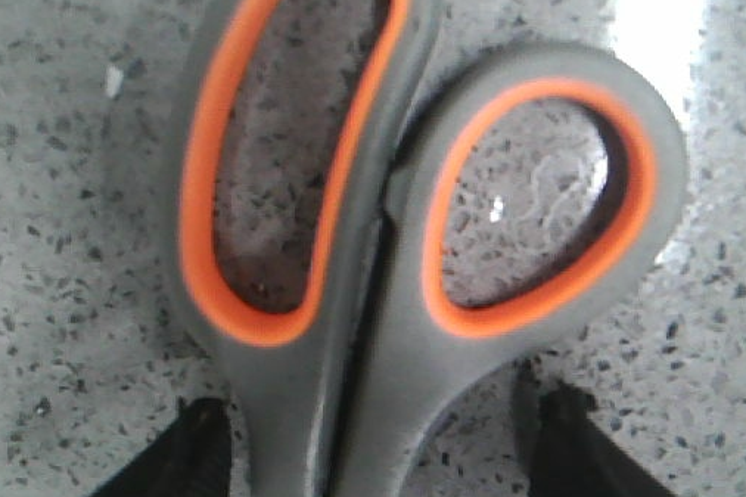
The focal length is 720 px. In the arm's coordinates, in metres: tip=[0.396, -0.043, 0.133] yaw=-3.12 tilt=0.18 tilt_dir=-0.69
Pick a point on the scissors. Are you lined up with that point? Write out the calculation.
Scissors: at (345, 379)
Going straight down, the gripper lands at: (387, 428)
Gap right in the picture ≈ -0.008 m
Gap up in the picture ≈ 0.008 m
Picture right, in the arm's axes = (cos(yaw), sin(yaw)) = (cos(-3.12), sin(-3.12)) = (-1.000, -0.022)
Picture up, in the arm's axes = (-sin(yaw), cos(yaw)) = (0.022, -1.000)
Move = gap right * picture right + gap up * picture up = -0.008 * (-1.000, -0.022) + 0.008 * (0.022, -1.000) = (0.008, -0.008) m
Target = tip + move = (0.396, -0.043) + (0.008, -0.008) = (0.404, -0.051) m
Length of the move = sqrt(0.008^2 + (-0.008)^2) = 0.011 m
Lined up (within 0.02 m)? 0.011 < 0.02, so yes
